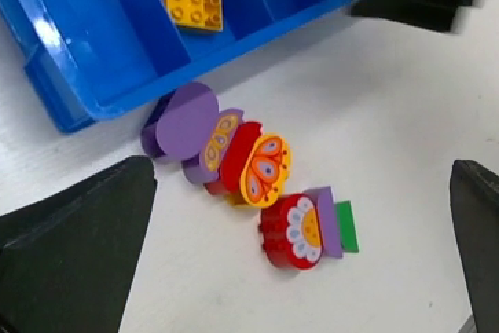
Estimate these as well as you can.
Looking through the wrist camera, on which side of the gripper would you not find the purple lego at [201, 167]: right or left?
right
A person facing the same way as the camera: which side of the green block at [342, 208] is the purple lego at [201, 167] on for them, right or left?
left
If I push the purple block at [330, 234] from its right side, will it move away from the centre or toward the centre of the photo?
toward the centre
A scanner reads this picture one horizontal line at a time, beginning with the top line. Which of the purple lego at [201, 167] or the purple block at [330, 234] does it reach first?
the purple lego
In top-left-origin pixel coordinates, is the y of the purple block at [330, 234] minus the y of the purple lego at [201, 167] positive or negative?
positive
